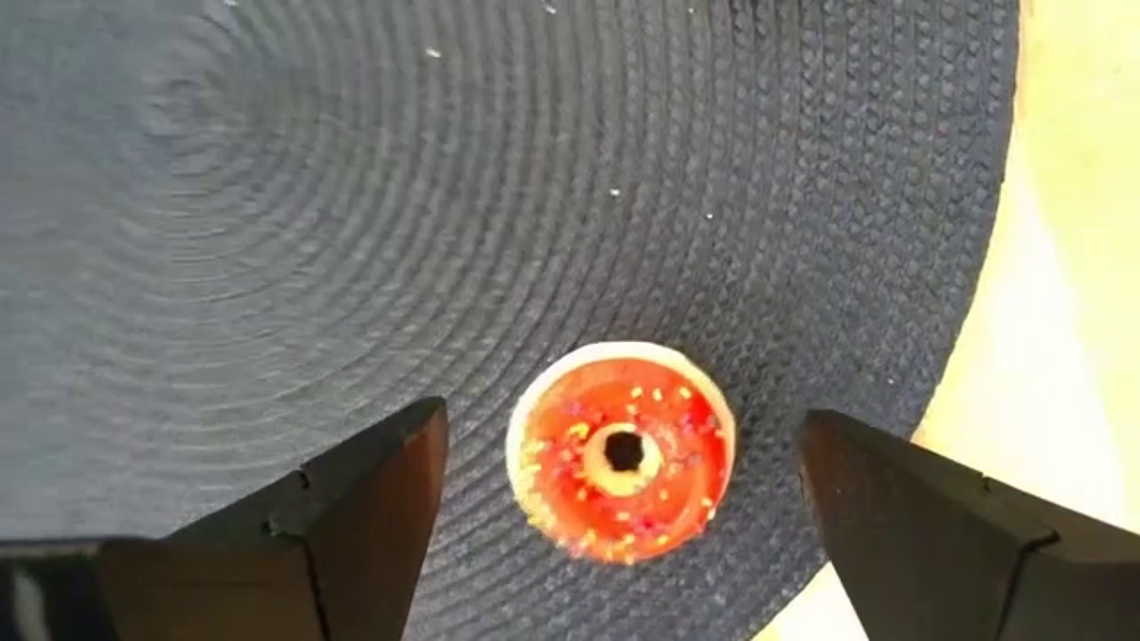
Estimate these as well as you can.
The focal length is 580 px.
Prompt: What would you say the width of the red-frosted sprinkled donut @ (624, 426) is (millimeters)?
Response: Best guess: 49 millimeters.

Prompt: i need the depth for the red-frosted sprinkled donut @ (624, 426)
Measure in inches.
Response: The depth is 5.0 inches.

